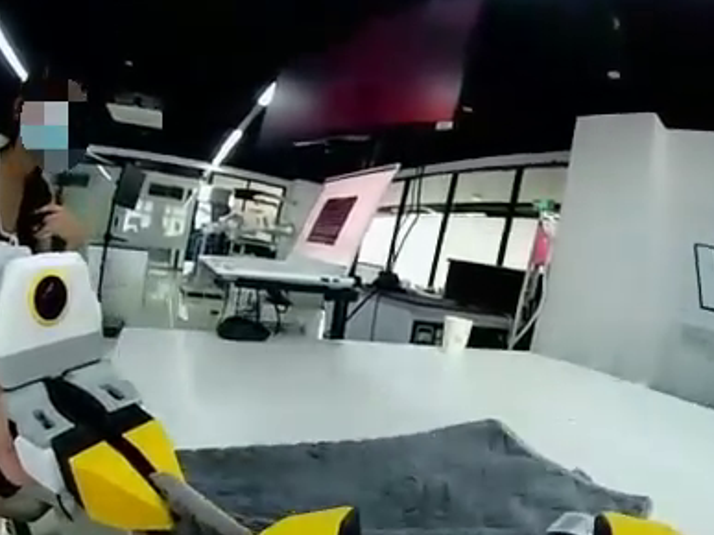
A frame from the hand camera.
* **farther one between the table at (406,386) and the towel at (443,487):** The table.
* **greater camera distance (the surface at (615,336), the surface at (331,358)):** The surface at (615,336).
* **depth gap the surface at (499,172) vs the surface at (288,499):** 4.026 metres.
